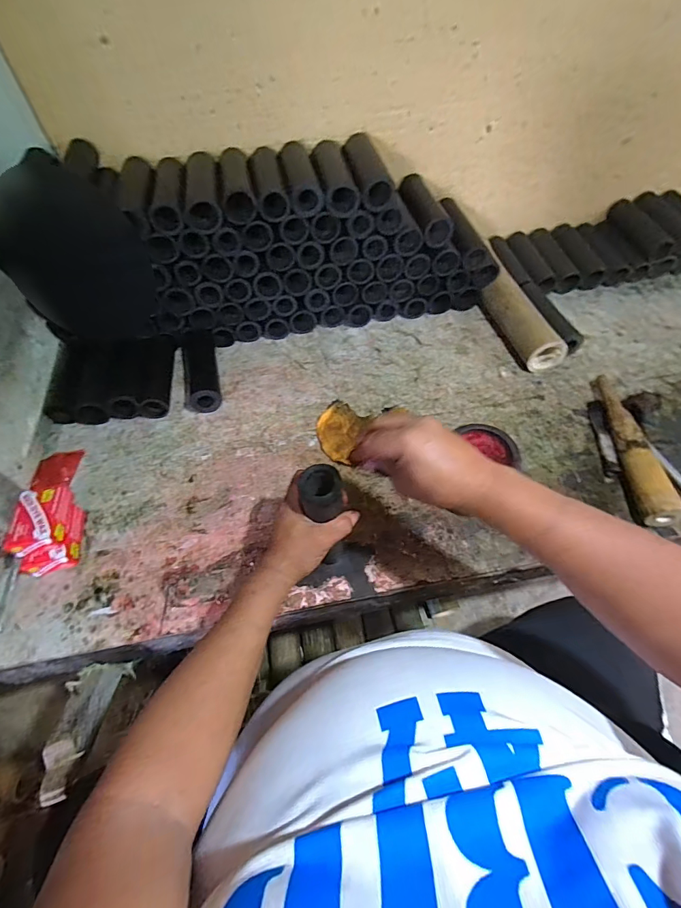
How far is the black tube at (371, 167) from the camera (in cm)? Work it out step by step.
Opposite edges: (354, 134), (384, 207)
Actual size ≈ 14.1 cm
Size in the image = √((384 - 354)² + (207 - 134)²) = 79 px
Focal length ≈ 410 px
Depth = focal length · actual size / size in the image = 410 · 14.1 / 79 = 73.2 cm
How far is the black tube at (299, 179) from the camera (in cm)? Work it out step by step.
Opposite edges: (288, 143), (313, 216)
Actual size ≈ 13.6 cm
Size in the image = √((313 - 288)² + (216 - 143)²) = 77 px
Depth = focal length · actual size / size in the image = 410 · 13.6 / 77 = 72.4 cm
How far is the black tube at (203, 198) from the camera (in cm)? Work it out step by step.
Opposite edges: (196, 153), (207, 234)
Actual size ≈ 14.2 cm
Size in the image = √((207 - 196)² + (234 - 153)²) = 82 px
Depth = focal length · actual size / size in the image = 410 · 14.2 / 82 = 71.0 cm
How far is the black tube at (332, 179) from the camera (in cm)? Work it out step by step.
Opposite edges: (324, 141), (348, 216)
Actual size ≈ 14.1 cm
Size in the image = √((348 - 324)² + (216 - 141)²) = 79 px
Depth = focal length · actual size / size in the image = 410 · 14.1 / 79 = 73.2 cm
